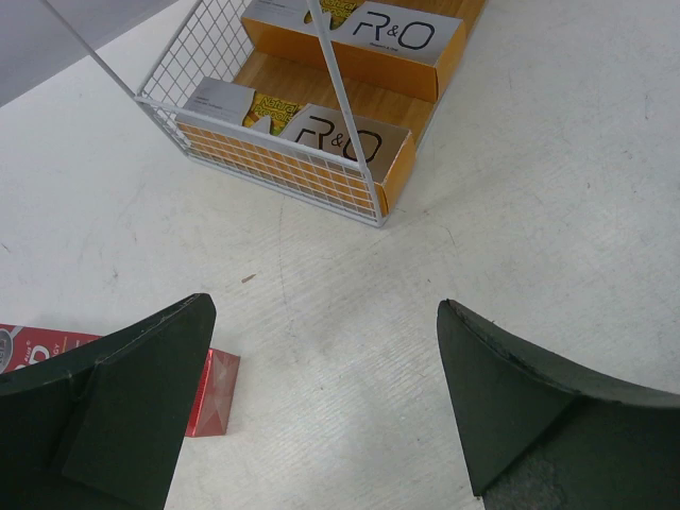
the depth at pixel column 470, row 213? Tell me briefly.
From the lens, pixel column 470, row 213 is about 12.1 inches away.
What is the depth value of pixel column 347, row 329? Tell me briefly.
The camera sees pixel column 347, row 329 at a depth of 11.7 inches.
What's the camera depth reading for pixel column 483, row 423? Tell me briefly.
The camera is separated from pixel column 483, row 423 by 4.1 inches.
